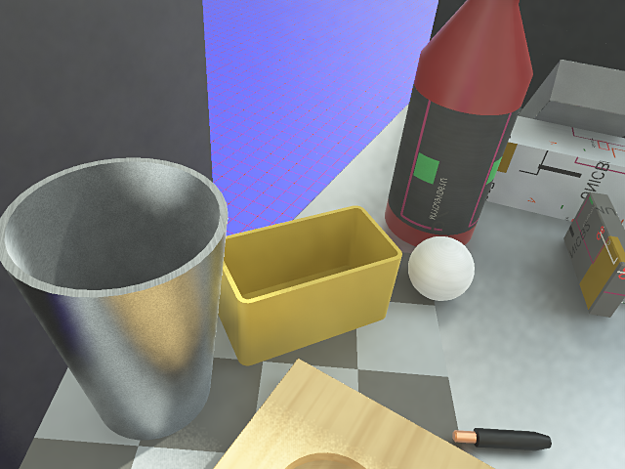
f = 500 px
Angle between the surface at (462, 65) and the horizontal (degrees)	60
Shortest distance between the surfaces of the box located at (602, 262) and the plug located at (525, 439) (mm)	106
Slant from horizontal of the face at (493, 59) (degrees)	60
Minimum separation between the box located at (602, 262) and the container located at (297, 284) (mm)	132
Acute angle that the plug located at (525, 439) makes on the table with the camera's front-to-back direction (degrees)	87
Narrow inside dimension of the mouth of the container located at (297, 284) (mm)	45
